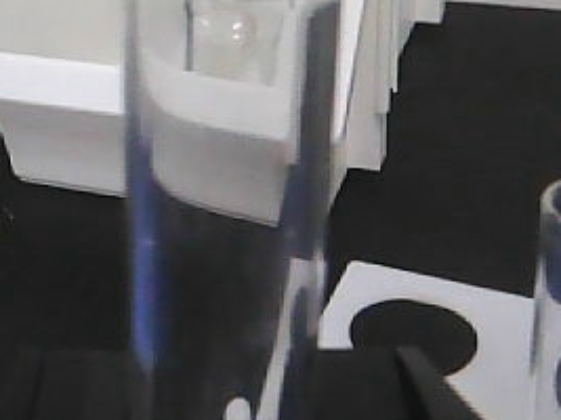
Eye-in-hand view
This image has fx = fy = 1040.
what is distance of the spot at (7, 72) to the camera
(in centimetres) approximately 36.9cm
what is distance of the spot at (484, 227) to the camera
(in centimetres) approximately 39.9cm
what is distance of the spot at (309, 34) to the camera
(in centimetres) approximately 8.6cm
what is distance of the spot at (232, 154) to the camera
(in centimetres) approximately 8.6cm
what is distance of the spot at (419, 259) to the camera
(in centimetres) approximately 38.4cm
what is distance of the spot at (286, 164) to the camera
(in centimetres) approximately 8.8cm
